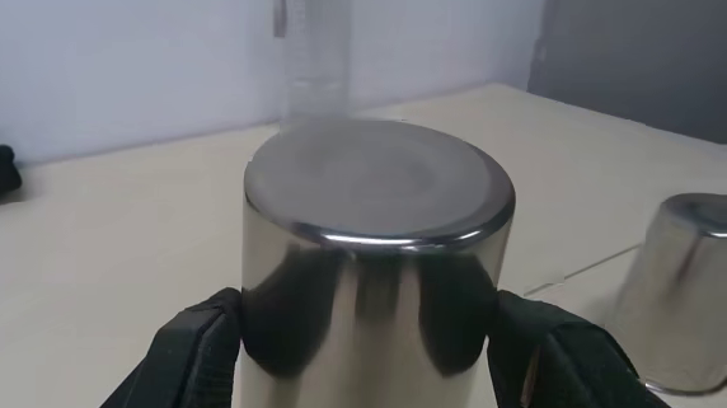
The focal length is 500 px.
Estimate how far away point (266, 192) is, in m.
0.088
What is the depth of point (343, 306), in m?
0.080
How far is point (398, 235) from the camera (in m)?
0.077
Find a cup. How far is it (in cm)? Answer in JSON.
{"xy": [365, 341], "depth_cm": 8.2}
